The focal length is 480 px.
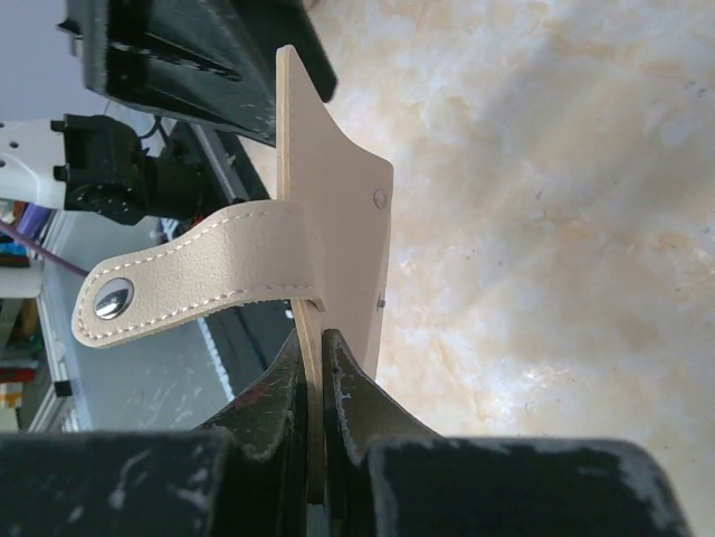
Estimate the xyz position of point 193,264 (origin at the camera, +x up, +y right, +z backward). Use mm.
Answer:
(1, -36, -105)

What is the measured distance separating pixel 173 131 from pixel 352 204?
1.591 feet

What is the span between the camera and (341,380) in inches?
3.97

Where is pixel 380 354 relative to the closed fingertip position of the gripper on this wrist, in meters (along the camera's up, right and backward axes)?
(-0.042, 0.029, -0.215)

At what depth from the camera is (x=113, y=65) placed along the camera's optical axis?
0.182 m

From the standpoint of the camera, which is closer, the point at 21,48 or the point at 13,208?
the point at 21,48

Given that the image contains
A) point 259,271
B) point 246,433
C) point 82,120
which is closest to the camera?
point 246,433

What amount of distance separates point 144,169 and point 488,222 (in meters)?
0.341

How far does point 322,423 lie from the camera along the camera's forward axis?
105mm

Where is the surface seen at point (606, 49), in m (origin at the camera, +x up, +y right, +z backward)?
(0.120, 0.136, -0.271)

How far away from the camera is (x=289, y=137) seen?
123mm

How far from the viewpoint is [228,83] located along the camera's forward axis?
18.9 centimetres

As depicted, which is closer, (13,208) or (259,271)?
(259,271)

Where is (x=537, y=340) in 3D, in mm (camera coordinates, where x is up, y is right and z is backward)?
(-42, 105, -288)

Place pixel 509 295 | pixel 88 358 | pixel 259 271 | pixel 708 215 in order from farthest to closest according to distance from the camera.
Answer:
pixel 88 358 → pixel 509 295 → pixel 708 215 → pixel 259 271

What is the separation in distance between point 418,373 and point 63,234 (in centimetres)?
77.3

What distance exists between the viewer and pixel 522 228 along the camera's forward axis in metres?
0.297

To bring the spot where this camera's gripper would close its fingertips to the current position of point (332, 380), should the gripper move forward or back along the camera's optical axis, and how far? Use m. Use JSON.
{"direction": "back", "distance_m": 0.047}

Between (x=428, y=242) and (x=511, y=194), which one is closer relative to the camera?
(x=511, y=194)

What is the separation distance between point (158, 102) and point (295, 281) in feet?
0.428

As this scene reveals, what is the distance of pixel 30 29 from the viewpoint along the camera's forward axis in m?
0.602

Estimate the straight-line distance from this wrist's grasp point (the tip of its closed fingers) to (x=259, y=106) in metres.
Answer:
0.101

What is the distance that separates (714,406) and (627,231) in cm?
9.3

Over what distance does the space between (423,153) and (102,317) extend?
276 millimetres

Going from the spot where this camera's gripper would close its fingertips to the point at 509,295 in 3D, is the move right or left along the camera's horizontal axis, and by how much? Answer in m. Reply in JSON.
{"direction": "right", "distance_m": 0.105}

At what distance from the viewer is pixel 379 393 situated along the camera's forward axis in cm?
9.5

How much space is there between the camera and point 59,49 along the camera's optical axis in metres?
0.636
